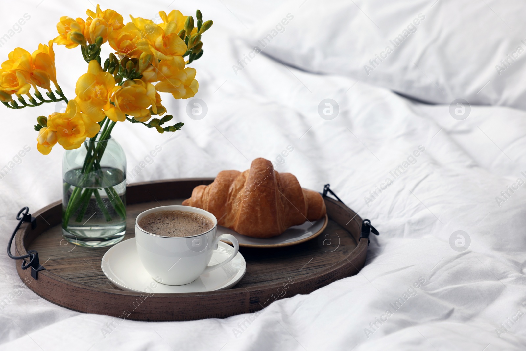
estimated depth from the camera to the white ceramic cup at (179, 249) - 66.0cm
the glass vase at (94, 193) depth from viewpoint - 74.1cm
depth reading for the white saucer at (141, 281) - 68.7cm
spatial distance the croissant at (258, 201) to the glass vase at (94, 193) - 17.6cm
